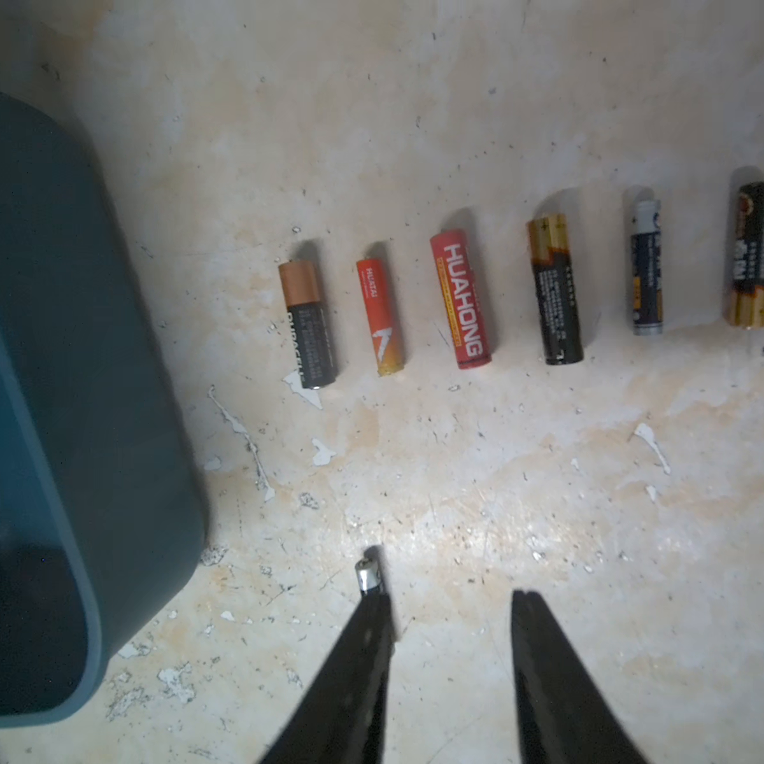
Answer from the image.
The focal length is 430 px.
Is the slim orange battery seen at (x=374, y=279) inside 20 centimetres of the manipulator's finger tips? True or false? True
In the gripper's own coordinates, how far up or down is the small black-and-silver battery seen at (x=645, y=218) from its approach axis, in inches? It's 2.7 inches up.
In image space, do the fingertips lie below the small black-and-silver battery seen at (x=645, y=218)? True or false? True.
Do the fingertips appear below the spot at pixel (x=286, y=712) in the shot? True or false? False.
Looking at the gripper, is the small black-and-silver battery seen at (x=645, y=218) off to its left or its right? From what I can see, right.
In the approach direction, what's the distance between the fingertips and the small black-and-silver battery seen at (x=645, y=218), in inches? About 3.5 inches, forward only.
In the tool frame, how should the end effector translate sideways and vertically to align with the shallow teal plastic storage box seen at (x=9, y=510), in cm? You'd move 24.0 centimetres left and 8.1 centimetres down.
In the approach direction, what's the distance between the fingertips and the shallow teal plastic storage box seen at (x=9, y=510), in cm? Around 11.8 centimetres forward.
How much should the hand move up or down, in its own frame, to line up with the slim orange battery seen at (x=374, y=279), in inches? Move 1.8 inches up.
